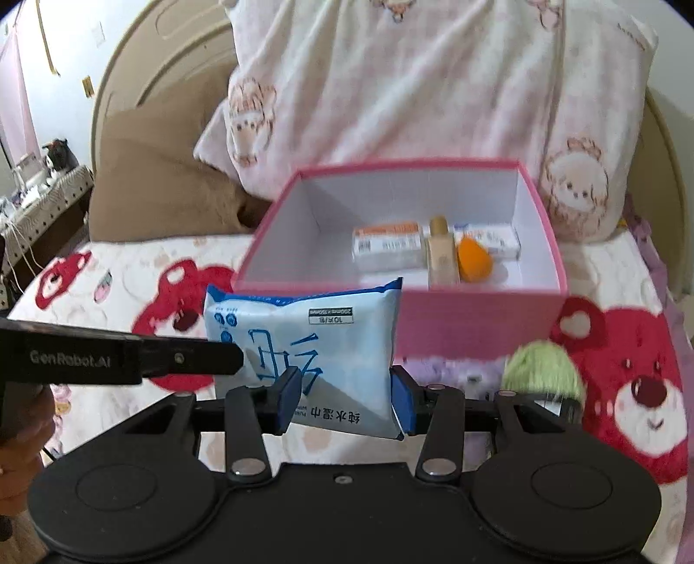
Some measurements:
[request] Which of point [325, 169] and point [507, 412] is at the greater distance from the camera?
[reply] Point [325, 169].
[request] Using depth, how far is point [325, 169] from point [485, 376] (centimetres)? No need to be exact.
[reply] I'd say 30 cm.
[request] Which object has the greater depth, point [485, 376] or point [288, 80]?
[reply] Probably point [288, 80].
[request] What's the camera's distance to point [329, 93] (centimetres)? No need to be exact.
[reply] Point [329, 93] sits about 37 cm away.
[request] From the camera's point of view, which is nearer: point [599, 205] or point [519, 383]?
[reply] Point [519, 383].
